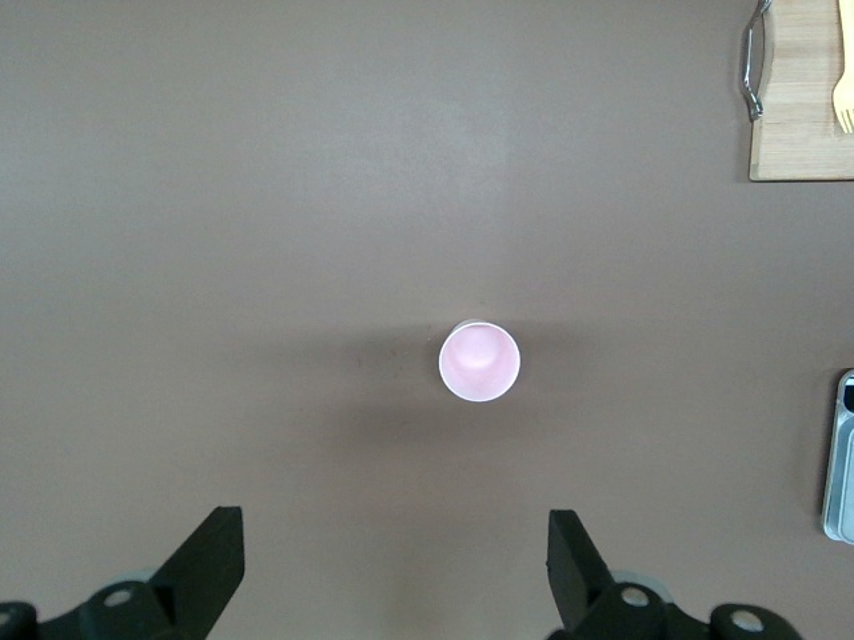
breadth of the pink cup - 8.4 cm
